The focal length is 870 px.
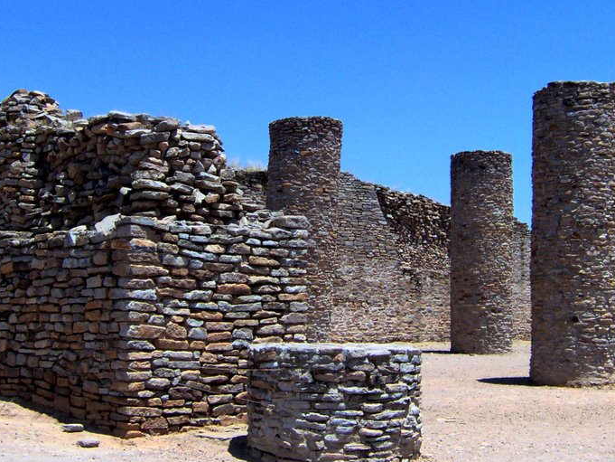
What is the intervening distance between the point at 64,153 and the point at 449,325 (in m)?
19.6

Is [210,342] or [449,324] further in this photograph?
[449,324]

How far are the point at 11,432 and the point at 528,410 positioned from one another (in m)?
6.95

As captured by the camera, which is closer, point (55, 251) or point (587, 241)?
point (55, 251)

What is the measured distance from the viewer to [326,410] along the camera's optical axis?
7.33 metres

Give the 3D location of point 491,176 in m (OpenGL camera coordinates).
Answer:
(4.75, 1.40, -22.25)

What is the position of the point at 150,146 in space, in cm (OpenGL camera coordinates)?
(-165, 89, -913)

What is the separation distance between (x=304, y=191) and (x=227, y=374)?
10.7 m

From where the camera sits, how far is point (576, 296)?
1450 cm

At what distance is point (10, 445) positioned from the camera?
7.79 m

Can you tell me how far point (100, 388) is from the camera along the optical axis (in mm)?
8569

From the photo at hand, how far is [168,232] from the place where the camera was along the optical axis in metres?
8.67

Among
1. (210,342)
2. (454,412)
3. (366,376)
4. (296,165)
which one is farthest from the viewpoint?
(296,165)

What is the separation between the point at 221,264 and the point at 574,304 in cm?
774

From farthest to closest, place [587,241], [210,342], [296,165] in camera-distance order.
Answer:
[296,165]
[587,241]
[210,342]

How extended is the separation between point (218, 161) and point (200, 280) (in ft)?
4.86

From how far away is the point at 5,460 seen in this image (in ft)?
23.2

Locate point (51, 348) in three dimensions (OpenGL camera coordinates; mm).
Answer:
(-2723, -1251, -9292)

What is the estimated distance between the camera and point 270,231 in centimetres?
945

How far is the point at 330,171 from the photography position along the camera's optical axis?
19601mm

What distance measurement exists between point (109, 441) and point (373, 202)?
57.8 feet

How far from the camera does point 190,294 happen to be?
8.74 m

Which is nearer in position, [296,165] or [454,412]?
[454,412]
